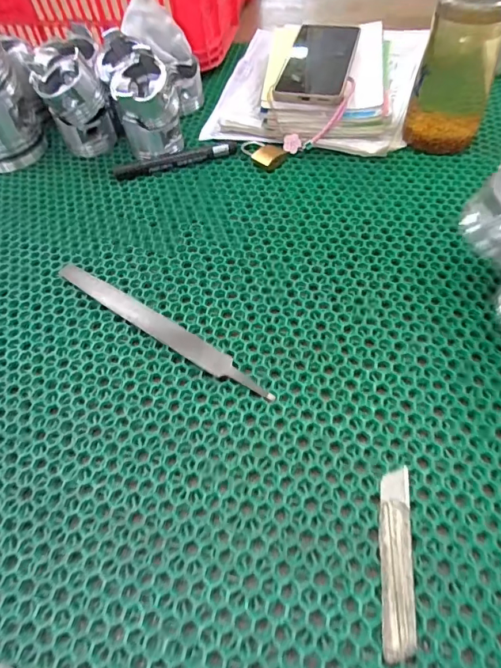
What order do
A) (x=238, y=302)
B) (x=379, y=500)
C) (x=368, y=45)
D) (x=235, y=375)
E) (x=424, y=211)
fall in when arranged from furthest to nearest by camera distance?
(x=368, y=45) → (x=424, y=211) → (x=238, y=302) → (x=235, y=375) → (x=379, y=500)

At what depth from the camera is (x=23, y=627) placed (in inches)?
10.40

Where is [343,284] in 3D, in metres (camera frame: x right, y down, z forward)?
(0.083, -0.044, 0.395)

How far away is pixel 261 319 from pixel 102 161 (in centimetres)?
30.3

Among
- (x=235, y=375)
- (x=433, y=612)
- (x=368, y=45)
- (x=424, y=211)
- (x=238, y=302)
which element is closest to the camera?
(x=433, y=612)

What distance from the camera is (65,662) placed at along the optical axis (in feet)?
0.829

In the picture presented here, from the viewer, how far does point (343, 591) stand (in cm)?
26.0

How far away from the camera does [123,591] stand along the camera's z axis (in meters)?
0.270

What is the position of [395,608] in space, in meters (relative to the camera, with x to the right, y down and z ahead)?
(0.082, 0.156, 0.251)

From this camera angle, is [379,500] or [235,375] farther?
[235,375]

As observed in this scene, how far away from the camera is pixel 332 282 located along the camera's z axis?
1.303ft

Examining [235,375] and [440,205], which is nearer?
[235,375]

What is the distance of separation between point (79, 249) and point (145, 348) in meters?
0.145

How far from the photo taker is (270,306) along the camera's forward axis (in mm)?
387

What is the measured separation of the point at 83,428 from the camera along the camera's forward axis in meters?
0.332

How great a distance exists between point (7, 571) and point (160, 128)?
437 mm

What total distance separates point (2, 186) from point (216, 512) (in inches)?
19.87

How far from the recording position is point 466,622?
247mm

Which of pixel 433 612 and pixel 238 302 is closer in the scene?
pixel 433 612

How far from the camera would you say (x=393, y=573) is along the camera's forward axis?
0.261 m

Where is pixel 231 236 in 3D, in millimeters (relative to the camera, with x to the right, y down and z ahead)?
(-19, -97, 440)

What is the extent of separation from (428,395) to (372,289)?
0.107 meters

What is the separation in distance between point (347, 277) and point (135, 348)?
197 millimetres
